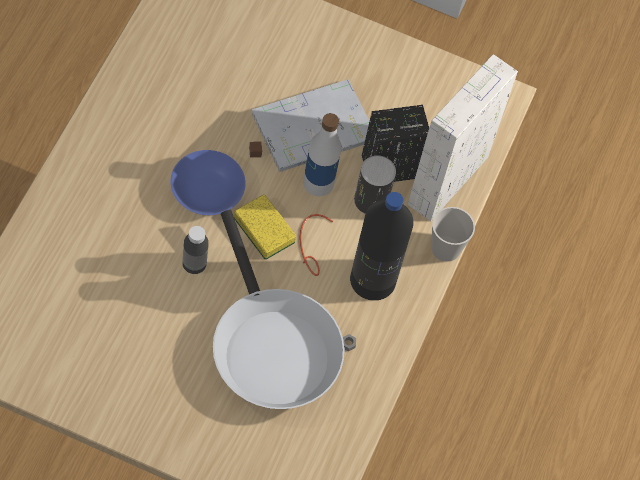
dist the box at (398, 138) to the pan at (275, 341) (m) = 0.4
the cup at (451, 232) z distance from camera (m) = 3.6
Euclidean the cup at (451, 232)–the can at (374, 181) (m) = 0.2
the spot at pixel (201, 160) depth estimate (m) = 3.6
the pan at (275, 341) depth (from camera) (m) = 3.5
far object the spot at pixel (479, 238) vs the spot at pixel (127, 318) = spot at pixel (479, 238)
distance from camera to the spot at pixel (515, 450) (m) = 4.4
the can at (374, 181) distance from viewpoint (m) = 3.5
